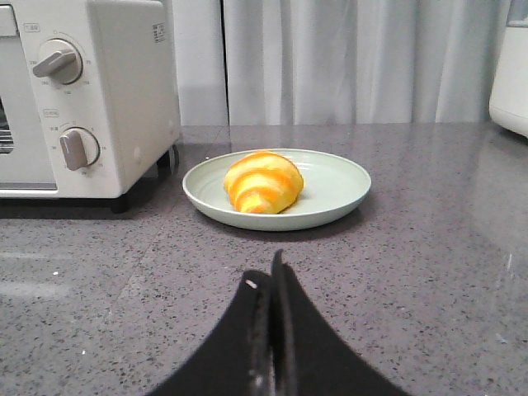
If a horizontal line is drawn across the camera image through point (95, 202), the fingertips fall below it.
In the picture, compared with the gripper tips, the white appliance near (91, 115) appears higher.
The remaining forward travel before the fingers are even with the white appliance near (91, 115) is 259 millimetres.
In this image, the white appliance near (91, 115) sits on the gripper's left.
